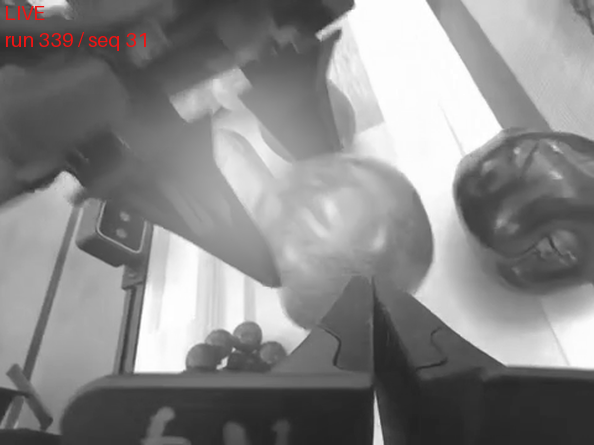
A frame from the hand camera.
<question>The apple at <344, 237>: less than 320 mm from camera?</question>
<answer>Yes</answer>
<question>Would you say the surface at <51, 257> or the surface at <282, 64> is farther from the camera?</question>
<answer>The surface at <51, 257></answer>
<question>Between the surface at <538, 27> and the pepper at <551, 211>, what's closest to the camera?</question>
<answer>The pepper at <551, 211></answer>
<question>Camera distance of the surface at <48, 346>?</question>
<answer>About 1723 mm</answer>
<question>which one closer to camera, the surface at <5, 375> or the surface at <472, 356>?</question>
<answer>The surface at <472, 356></answer>
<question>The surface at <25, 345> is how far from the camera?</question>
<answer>About 1803 mm</answer>
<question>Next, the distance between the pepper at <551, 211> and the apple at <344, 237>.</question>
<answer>About 86 mm</answer>
